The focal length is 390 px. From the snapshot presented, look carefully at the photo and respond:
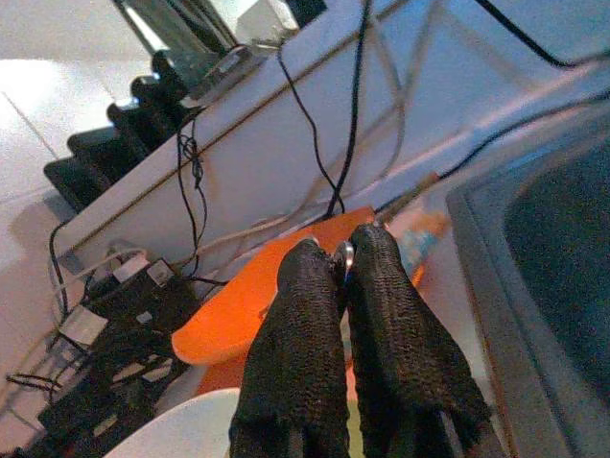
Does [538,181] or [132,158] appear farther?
[132,158]

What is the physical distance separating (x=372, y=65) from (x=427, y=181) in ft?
0.47

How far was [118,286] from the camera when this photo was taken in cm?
55.9

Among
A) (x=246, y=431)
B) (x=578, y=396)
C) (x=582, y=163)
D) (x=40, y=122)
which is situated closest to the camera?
(x=246, y=431)

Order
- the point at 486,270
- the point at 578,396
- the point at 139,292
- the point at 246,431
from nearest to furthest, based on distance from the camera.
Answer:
1. the point at 246,431
2. the point at 578,396
3. the point at 486,270
4. the point at 139,292

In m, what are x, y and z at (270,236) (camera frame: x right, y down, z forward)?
(-0.048, 0.012, 0.553)

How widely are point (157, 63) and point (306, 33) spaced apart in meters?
0.24

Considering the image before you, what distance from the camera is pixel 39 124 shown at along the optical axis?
765mm

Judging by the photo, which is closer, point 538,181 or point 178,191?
point 538,181

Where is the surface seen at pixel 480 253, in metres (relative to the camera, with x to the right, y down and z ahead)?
(0.131, 0.018, 0.288)

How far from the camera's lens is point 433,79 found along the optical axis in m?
0.43

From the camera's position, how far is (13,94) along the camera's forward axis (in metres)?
0.75

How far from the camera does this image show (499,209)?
330mm

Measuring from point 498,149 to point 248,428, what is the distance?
1.451 ft

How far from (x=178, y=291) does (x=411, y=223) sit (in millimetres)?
366

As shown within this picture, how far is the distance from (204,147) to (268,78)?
130mm

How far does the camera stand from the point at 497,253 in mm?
277

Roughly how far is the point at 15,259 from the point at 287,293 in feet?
2.36

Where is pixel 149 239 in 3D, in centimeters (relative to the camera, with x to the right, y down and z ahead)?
(-25.2, 1.8, 62.9)

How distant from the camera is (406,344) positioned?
0.202ft

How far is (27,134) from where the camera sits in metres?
0.74

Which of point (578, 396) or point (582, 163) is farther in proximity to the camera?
point (582, 163)

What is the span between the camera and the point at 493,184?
1.211 feet
